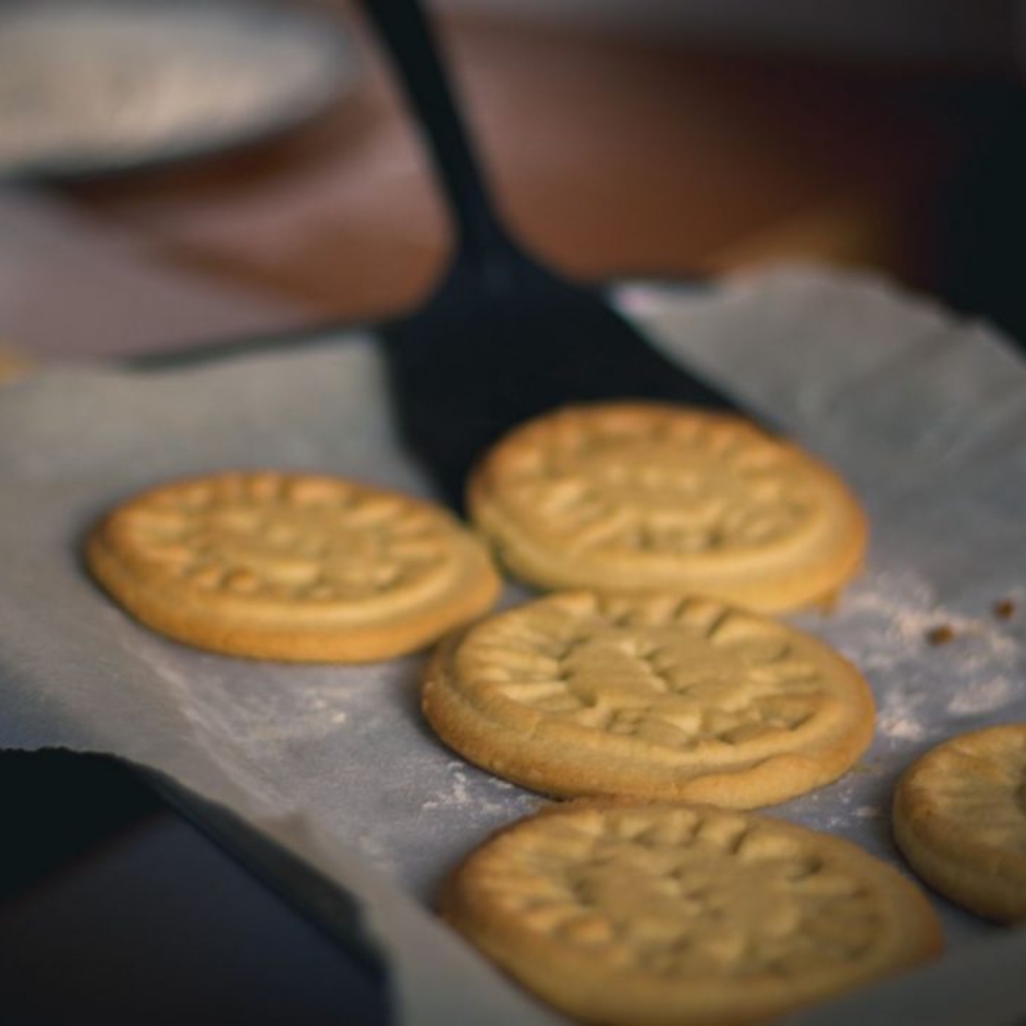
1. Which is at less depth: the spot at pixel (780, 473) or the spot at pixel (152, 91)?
The spot at pixel (780, 473).
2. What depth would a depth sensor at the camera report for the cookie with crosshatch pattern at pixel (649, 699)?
0.507 m.
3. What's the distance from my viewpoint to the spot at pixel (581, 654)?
0.522 m.
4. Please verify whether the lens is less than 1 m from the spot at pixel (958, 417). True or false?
True.
